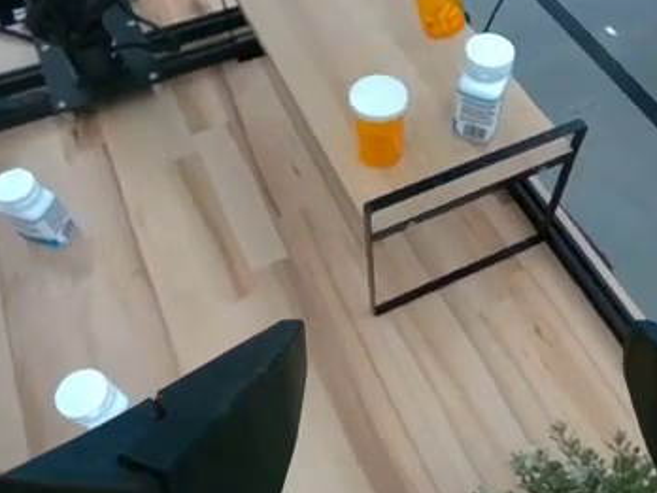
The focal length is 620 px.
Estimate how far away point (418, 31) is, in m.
0.617
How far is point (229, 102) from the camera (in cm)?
75.2
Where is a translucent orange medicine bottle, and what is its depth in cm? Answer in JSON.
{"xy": [442, 10], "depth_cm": 51.6}
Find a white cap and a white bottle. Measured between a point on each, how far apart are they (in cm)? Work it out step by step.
White cap: at (378, 101), depth: about 47.2 cm
White bottle: at (484, 82), depth: about 48.4 cm
Gap across the image: about 8.5 cm
Depth gap = 48.4 - 47.2 = 1.2 cm
Distance = sqrt(gap across the image^2 + depth gap^2) = sqrt(8.5^2 + 1.2^2) = 8.6 cm
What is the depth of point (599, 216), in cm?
172.0
